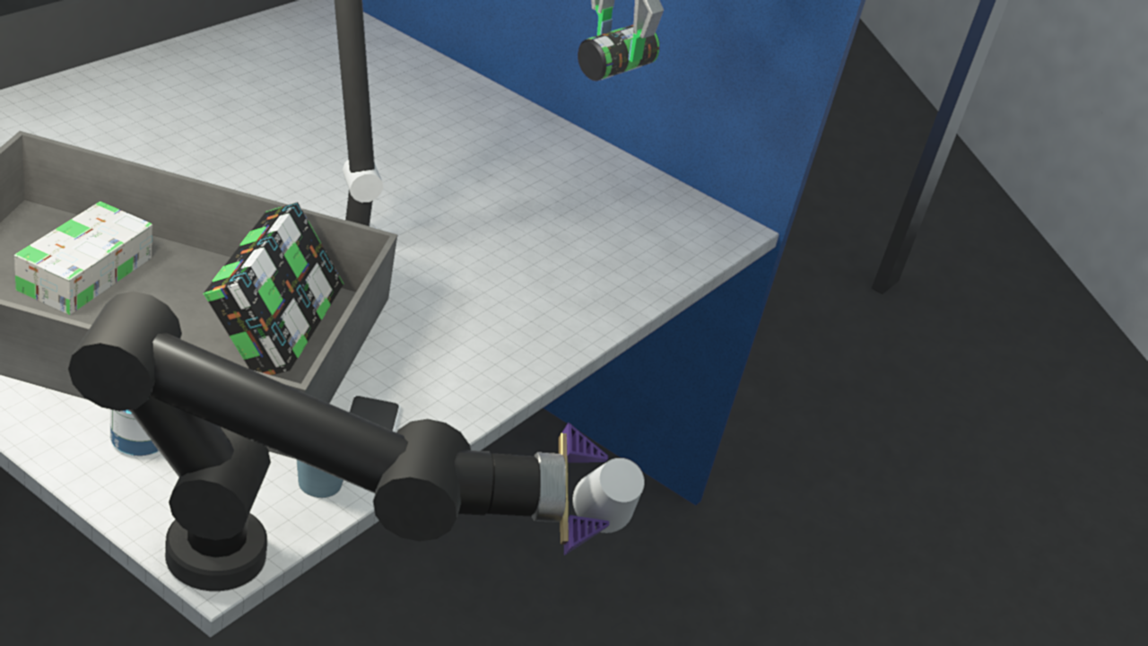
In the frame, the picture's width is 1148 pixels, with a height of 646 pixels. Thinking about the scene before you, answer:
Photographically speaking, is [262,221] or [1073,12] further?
[1073,12]

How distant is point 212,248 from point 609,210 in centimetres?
71.3

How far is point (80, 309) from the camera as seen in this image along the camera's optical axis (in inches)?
81.57

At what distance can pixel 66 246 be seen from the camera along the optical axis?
208.2 cm

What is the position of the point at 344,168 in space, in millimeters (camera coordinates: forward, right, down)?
(2265, -358, -241)

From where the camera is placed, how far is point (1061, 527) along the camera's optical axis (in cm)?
318.3

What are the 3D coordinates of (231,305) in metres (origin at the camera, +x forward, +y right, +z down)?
(1.958, -0.461, -0.024)

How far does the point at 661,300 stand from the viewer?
2382 mm

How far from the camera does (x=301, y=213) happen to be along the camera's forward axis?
2125 millimetres

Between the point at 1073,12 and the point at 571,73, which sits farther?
the point at 1073,12

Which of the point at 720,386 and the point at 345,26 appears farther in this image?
the point at 720,386

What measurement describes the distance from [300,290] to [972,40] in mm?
1978

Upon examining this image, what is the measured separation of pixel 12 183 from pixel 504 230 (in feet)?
2.563

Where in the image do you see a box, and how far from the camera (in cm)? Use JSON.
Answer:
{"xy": [274, 290], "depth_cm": 201.3}

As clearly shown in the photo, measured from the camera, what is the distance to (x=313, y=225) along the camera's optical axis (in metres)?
2.181

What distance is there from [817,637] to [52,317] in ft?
5.168

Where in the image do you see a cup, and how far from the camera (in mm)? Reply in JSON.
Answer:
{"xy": [610, 493], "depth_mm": 1582}

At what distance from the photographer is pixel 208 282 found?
218.2cm

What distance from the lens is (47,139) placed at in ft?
7.207
